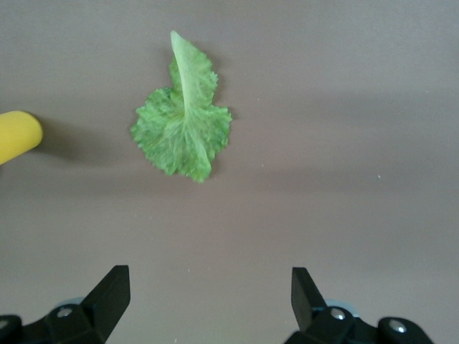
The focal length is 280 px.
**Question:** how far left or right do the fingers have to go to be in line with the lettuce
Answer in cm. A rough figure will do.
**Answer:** left by 4 cm

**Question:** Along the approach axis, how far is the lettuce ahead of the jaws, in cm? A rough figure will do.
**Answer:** 18 cm

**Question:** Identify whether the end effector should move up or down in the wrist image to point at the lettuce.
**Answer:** up

